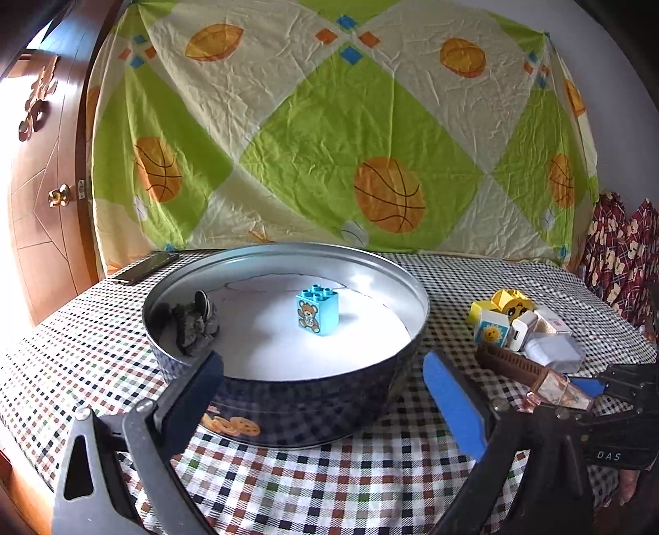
Query: For this image, determine the depth of the blue bear block at (316, 312). Measure in centimetres.
Result: 24.4
Query: How far is the desk at (321, 486) from me, looking through this camera? Measure in centimetres.
Result: 11.4
Query: Estimate the distance from the camera to the round cookie tin at (288, 412). Measure in centimetres.
Result: 12.0
Query: Which one is closer up, the spot at (509, 401) or the spot at (182, 136)?
Result: spot at (509, 401)
Query: Find the real distance, not the image one, between the spot at (509, 401) and the black phone at (144, 268). Measure in centimetres.
Result: 60.8
Query: Estimate how far from the lens the spot at (331, 277) is. Measure in centimetres.
Result: 35.9
